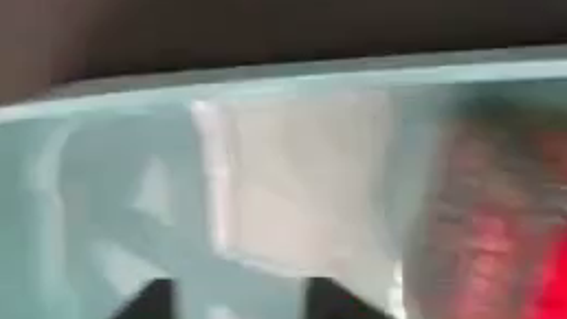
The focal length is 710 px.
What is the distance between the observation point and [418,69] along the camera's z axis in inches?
4.78

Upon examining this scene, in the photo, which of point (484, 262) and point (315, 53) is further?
point (315, 53)

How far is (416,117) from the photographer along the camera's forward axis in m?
0.20

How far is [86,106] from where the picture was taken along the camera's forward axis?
124 mm

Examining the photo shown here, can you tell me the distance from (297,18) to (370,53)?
2.2 cm

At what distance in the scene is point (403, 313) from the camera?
223 millimetres

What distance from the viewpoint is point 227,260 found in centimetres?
21.8

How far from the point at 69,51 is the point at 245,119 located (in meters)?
0.05

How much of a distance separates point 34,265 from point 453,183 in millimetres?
128

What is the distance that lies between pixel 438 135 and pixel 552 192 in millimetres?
62

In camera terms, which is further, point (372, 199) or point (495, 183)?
point (372, 199)

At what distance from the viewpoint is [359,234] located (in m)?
0.21

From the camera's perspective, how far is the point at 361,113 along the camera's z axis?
204mm

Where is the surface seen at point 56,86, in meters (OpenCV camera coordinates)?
(-0.067, -0.021, 0.204)

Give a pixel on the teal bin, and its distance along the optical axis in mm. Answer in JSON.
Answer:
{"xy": [38, 199], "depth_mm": 212}

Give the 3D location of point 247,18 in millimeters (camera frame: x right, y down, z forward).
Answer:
(-11, -38, 198)

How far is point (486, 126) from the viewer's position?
19.9cm
